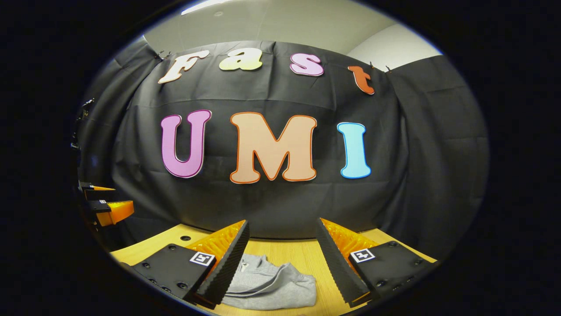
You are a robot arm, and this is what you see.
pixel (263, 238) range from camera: 57.3 centimetres
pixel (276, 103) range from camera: 58.9 centimetres
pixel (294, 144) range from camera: 59.4 centimetres
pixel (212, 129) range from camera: 53.0 centimetres
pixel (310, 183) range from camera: 58.9 centimetres
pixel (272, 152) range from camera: 57.7 centimetres
